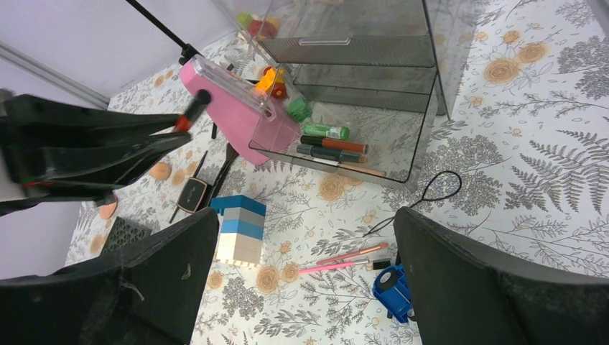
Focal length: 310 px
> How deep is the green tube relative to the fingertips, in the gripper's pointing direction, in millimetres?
250 mm
